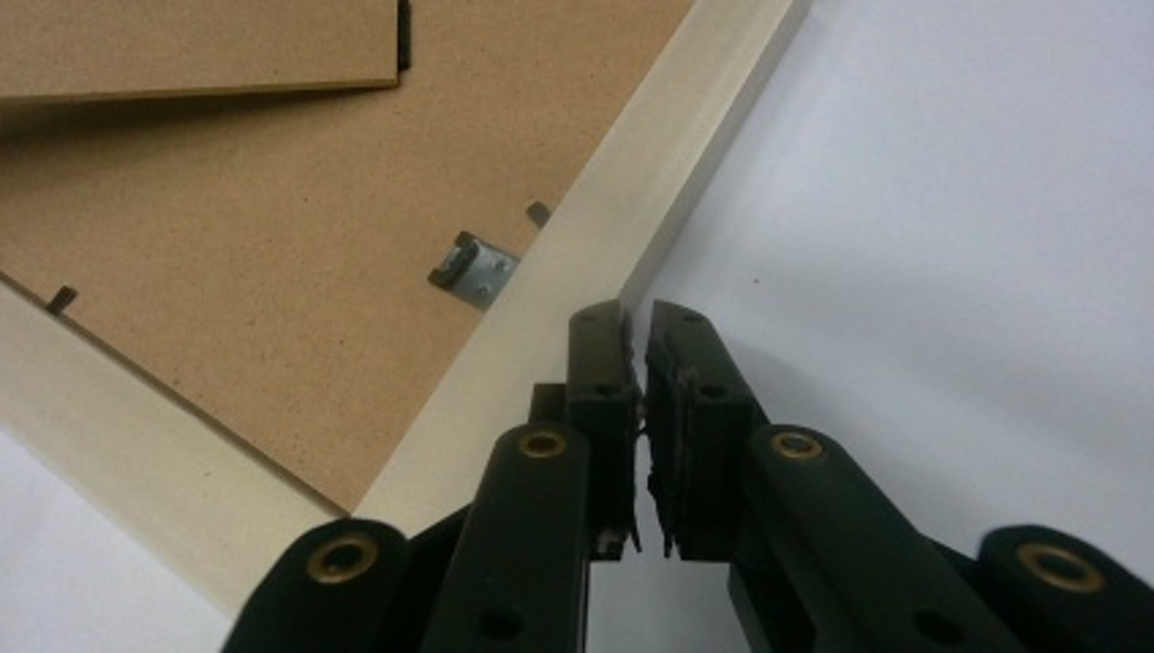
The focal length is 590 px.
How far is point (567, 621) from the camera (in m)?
0.046
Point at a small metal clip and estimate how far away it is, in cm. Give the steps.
Pixel: (472, 270)
Edges: (455, 296), (489, 246)
Size in the image = √((489 - 455)² + (296 - 246)²) = 60 px
Real size ≈ 1.3 cm
Distance from the camera = focal length · real size / size in the image = 590 · 1.3 / 60 = 12.8 cm
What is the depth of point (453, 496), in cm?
9.9
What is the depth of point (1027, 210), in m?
0.136
